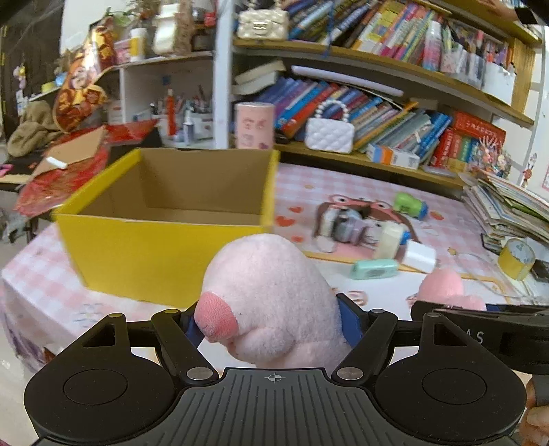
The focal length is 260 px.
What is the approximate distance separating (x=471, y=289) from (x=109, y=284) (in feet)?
1.681

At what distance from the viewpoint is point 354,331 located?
0.111 m

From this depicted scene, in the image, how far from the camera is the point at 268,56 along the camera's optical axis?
0.613 meters

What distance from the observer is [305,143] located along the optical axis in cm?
64.0

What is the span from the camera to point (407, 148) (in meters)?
0.642

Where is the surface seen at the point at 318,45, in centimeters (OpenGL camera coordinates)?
(10.0, 45.7, -48.2)

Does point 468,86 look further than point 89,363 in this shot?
Yes

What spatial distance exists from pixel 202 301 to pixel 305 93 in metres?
0.678

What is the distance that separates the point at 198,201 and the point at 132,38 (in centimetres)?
68.8

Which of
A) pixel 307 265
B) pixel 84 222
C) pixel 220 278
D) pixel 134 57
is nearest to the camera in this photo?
pixel 220 278

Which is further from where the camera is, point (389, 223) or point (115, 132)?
point (115, 132)

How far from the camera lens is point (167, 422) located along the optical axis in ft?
0.132

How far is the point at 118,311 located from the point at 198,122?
69.2cm

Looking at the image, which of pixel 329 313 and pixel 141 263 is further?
pixel 141 263

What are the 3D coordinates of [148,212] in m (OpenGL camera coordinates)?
(-0.227, 0.043, -0.416)

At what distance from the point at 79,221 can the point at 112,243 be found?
0.044 m

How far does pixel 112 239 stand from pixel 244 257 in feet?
0.581

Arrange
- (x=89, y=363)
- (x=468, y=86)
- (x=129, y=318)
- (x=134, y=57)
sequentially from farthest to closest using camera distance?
(x=134, y=57) > (x=468, y=86) > (x=129, y=318) > (x=89, y=363)

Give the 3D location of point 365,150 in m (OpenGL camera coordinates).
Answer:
(0.254, 0.246, -0.670)

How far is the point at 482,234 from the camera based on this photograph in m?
0.454

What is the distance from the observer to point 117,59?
0.614 meters

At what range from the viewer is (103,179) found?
28.2 cm

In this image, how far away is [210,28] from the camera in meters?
0.560
